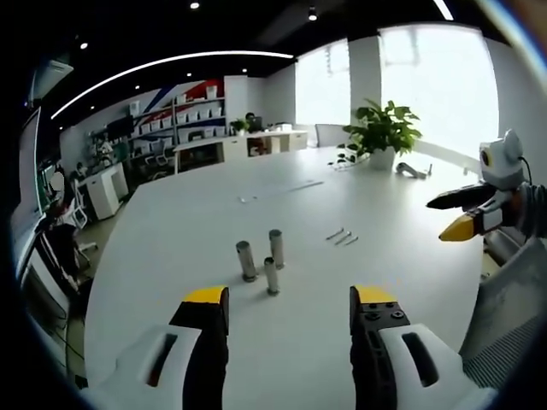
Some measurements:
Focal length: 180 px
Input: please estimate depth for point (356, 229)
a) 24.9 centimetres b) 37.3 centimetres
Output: b) 37.3 centimetres
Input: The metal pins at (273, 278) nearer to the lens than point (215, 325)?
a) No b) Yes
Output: a) No
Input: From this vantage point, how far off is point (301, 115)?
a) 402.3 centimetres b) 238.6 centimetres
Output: a) 402.3 centimetres
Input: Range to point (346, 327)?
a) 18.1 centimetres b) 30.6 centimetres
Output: a) 18.1 centimetres
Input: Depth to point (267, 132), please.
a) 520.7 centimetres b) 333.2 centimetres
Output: b) 333.2 centimetres
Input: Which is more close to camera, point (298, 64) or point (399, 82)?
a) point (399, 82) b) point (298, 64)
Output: a) point (399, 82)
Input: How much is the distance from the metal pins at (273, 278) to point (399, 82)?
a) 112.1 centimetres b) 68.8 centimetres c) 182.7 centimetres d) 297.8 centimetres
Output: d) 297.8 centimetres
